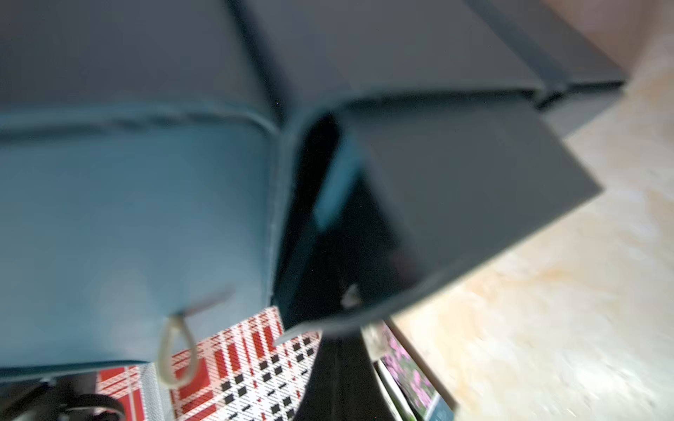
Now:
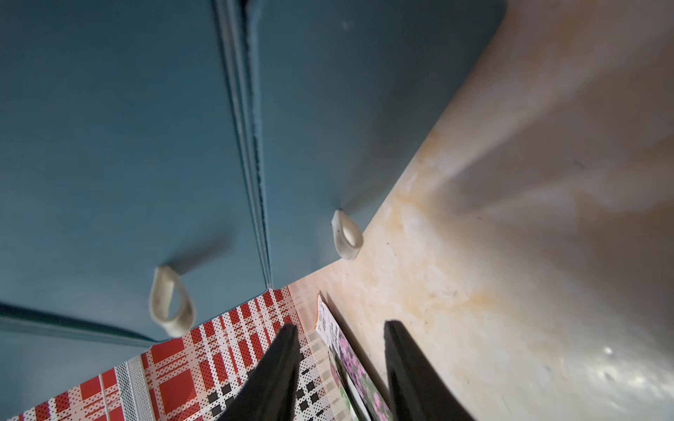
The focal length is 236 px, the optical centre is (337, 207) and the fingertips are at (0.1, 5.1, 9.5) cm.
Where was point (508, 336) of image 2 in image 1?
[575, 300]
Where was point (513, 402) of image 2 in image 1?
[572, 353]
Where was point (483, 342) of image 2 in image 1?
[549, 308]
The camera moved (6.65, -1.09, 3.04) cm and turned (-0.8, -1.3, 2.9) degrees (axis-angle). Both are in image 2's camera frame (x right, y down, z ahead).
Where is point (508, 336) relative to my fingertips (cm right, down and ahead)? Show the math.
In image 1: (575, 300)
Lens distortion: small
Corrected for the turn = (575, 300) rotated by (0.8, 1.3, -2.9) degrees = (589, 286)
Parallax in x = 589 - 508 = 81 px
Pixels from centre = 589 - 337 = 252 px
Depth = (focal length * move right - pixels from centre * move ahead) / parallax = (236 * 6.65 - 252 * 3.04) / 81 = (1569.4 - 766.08) / 81 = 803.32 / 81 = 9.9 cm
Right of the camera ≈ 7.2 cm
Down from the camera ≈ 5.1 cm
Offset = (right, down, depth) - fingertips = (7.2, 5.1, 9.9) - (0.1, 5.1, 9.5) = (7.1, 0.0, 0.4) cm
Between the fingers? no
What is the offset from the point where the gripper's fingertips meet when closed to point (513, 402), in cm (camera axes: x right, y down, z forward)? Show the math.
In image 1: (572, 353)
Lens distortion: small
Corrected for the turn = (572, 353) rotated by (0.8, 1.3, -2.9) degrees = (588, 340)
Parallax in x = 588 - 513 = 75 px
Pixels from centre = 588 - 337 = 251 px
Depth = (focal length * move right - pixels from centre * move ahead) / parallax = (236 * 6.65 - 251 * 3.04) / 75 = (1569.4 - 763.04) / 75 = 806.36 / 75 = 10.8 cm
Right of the camera ≈ 8.0 cm
Down from the camera ≈ 8.3 cm
Offset = (right, down, depth) - fingertips = (8.0, 8.3, 10.8) - (0.1, 5.1, 9.5) = (7.9, 3.2, 1.3) cm
Between the fingers? no
